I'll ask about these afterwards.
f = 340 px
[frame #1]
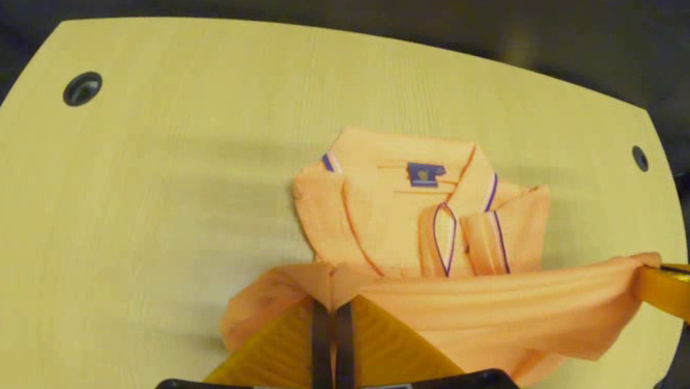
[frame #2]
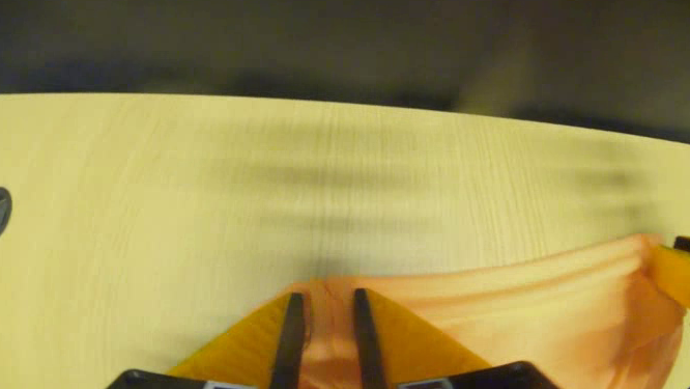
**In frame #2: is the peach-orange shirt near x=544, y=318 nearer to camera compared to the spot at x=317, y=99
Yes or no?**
Yes.

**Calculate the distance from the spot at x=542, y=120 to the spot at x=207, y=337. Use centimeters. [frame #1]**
Approximately 55.3 cm.

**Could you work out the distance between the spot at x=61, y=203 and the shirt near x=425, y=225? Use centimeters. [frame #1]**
Approximately 40.9 cm.

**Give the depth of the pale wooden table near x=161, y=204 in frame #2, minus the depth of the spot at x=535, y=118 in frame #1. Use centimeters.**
-23.0 cm.

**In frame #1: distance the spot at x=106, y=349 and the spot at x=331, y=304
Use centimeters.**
Approximately 26.3 cm.

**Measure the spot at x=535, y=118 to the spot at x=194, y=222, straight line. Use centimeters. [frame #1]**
Approximately 50.2 cm.

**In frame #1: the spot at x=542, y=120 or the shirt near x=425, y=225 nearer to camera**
The shirt near x=425, y=225.

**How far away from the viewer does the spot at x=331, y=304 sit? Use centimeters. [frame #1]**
Approximately 13.3 cm.

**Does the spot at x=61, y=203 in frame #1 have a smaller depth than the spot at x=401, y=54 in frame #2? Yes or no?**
No.

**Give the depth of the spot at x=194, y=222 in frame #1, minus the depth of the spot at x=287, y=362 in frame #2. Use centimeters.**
22.0 cm.

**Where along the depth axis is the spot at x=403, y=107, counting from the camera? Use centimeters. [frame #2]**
Approximately 27.7 cm.

